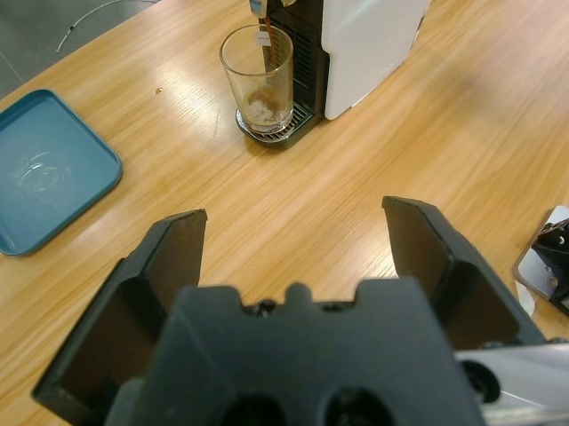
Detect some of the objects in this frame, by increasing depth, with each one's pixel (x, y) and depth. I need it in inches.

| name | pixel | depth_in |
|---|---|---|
| coffee machine | [343, 49] | 10.4 |
| clear drinking glass | [257, 59] | 11.6 |
| blue tray | [53, 167] | 13.5 |

